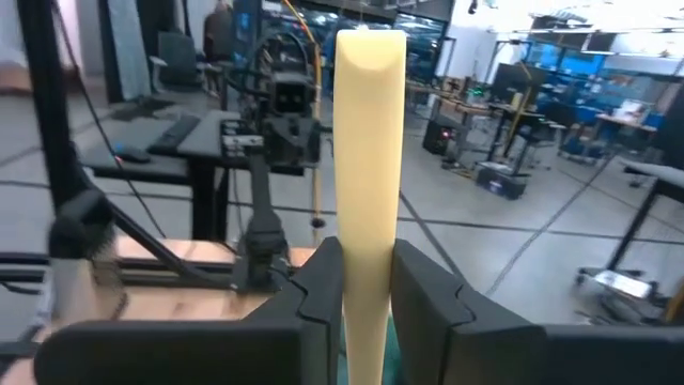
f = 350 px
Operator: is the camera less than 0.2 m away from the pale yellow-handled knife located at [370, 160]
Yes or no?
Robot: Yes
Operator: Compared with the spot at [158, 139], is the spot at [212, 25] closer to the camera? Yes or no?
Robot: No
Operator: What's the distance from my viewpoint to the spot at [466, 241]?
Robot: ~3.04 m
Operator: What is the distance between the camera and the spot at [471, 147]?
Robot: ~5.39 m
Operator: Please compute the straight-line distance between the pale yellow-handled knife located at [370, 160] and the spot at [548, 298].
Robot: ~2.88 m
Operator: From the camera, how far is the spot at [548, 298]?
Robot: ~2.44 m
